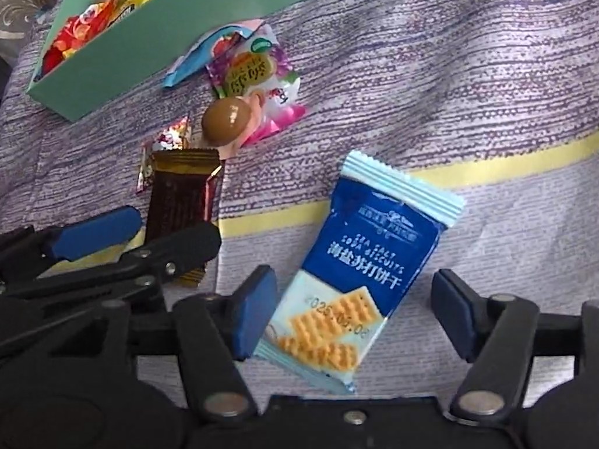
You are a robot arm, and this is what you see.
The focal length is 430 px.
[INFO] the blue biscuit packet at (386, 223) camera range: 16.9cm
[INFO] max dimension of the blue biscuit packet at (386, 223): 9.3cm
